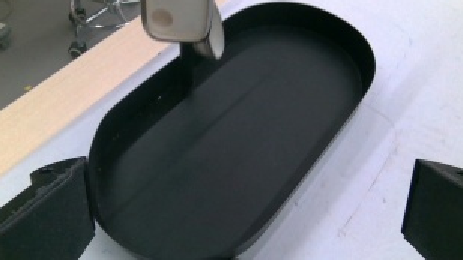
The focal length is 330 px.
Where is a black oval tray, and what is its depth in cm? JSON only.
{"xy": [206, 149], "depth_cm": 28.0}
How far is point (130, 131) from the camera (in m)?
0.286
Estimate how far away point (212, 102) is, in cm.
30.5
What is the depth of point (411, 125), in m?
0.296
